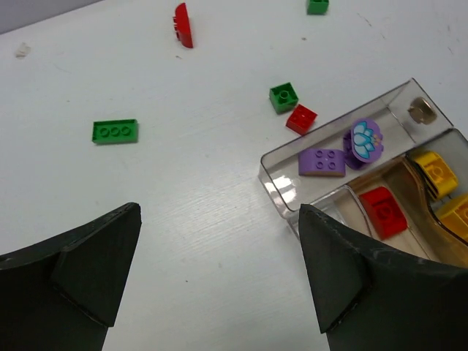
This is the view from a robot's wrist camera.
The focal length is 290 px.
[request] Which way, left or right, should you tell someone standing in front of the camera and facing it to turn so the long green brick at <114, 131> is straight ahead?
[reply] right
[request] Is the statement 'the long green brick at <114, 131> is to the left of the gripper, as the camera sees it' true or false?
[reply] true
[request] If the robot's rightward approach in the camera view was meant to end in line with the small red brick at <300, 119>, which error did it make, overshot or stopped short?
[reply] stopped short
